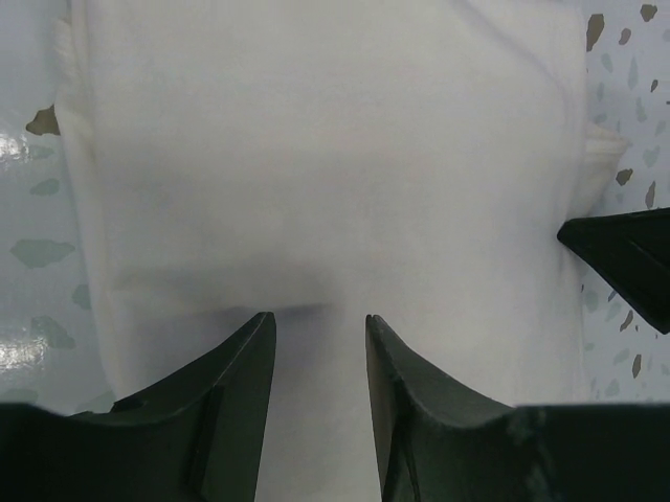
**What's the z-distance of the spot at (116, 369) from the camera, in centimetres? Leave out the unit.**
15

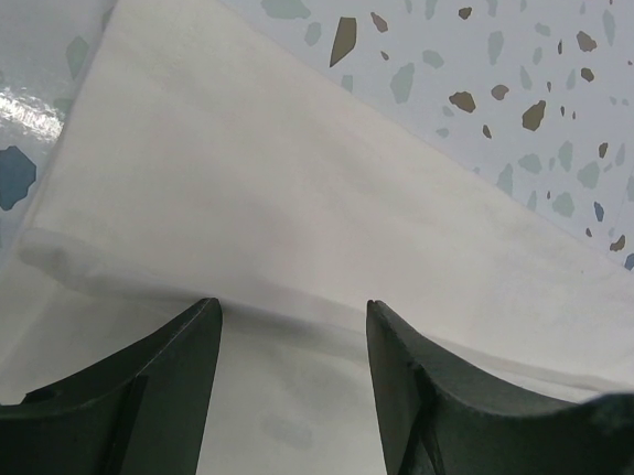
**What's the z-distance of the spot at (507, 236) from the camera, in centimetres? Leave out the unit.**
26

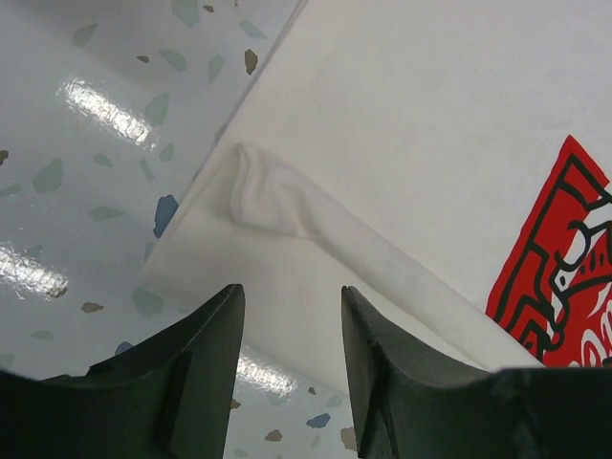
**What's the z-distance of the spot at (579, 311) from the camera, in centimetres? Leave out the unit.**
32

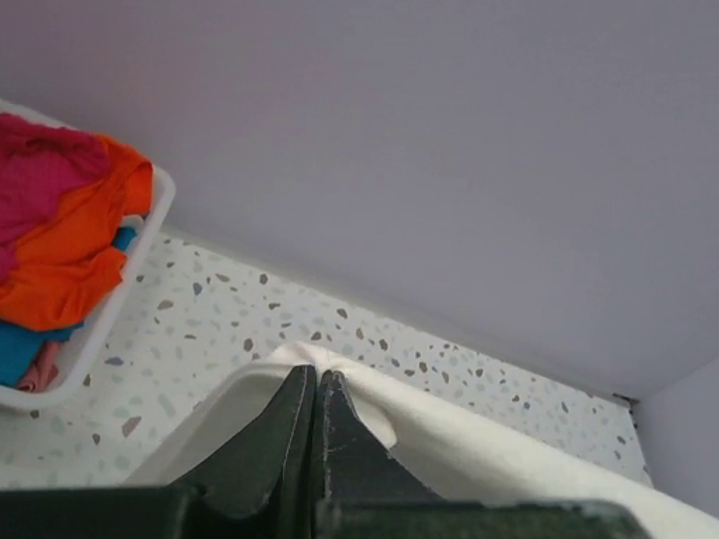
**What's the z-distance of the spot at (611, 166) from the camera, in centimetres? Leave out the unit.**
68

